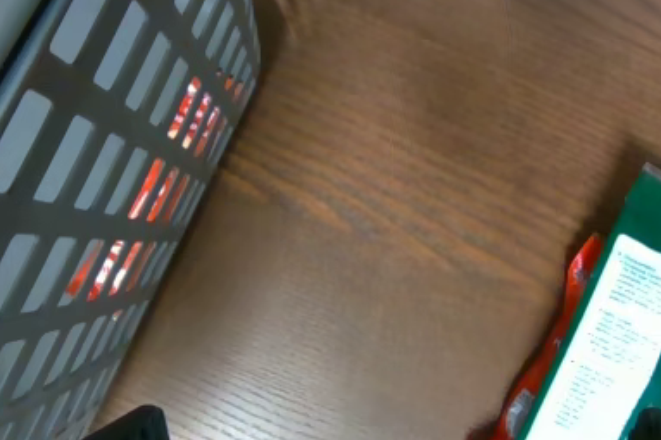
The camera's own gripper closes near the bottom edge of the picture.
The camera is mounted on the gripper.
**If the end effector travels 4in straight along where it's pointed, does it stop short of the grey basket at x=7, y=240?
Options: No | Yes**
No

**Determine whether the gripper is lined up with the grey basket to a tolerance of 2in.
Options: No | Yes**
No

